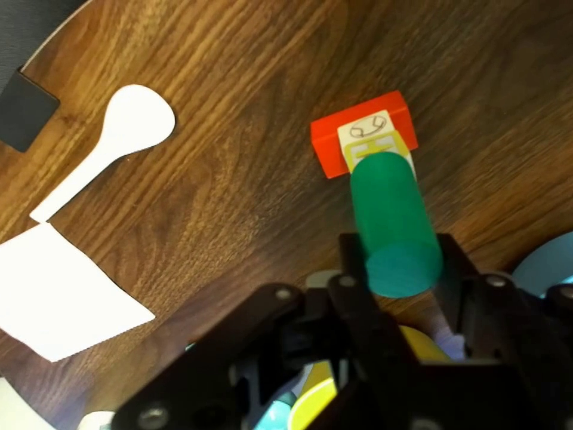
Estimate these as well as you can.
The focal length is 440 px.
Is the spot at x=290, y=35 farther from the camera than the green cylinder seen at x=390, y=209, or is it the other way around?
the spot at x=290, y=35

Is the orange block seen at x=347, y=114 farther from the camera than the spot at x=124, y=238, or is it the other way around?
the spot at x=124, y=238

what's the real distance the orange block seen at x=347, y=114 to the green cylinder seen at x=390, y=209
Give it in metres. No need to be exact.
roughly 0.13 metres

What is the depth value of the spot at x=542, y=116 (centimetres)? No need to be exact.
roughly 28 centimetres

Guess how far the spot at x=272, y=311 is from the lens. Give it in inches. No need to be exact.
roughly 4 inches

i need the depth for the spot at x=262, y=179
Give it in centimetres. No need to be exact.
roughly 31 centimetres

